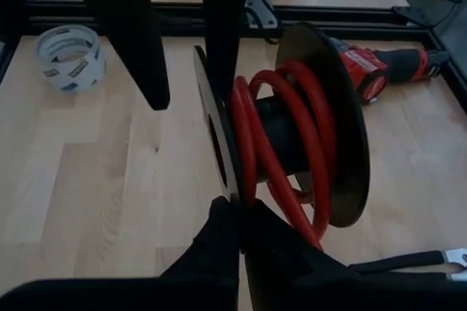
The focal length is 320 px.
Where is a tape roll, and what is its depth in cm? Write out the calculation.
Pixel: (68, 47)
Endpoints: (43, 69), (101, 45)
Apparent size = √((101 − 43)² + (69 − 45)²) = 63 px
Physical size ≈ 8.8 cm
Distance = focal length × physical size ÷ apparent size = 320 × 8.8 ÷ 63 = 44.7 cm
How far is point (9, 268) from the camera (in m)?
0.33
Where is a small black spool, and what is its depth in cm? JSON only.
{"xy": [307, 46], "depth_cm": 10.3}
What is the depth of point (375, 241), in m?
0.37
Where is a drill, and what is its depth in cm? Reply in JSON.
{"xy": [375, 67], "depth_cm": 43.9}
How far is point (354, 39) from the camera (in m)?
0.56
